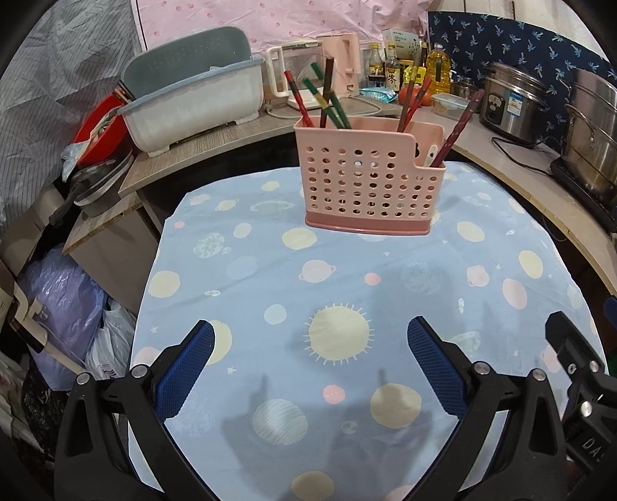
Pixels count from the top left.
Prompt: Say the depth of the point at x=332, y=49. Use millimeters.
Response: 561 millimeters or so.

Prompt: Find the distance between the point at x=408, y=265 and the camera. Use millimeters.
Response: The camera is 279 millimeters from the point at x=408, y=265.

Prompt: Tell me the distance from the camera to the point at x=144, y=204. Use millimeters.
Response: Depth: 514 millimeters.

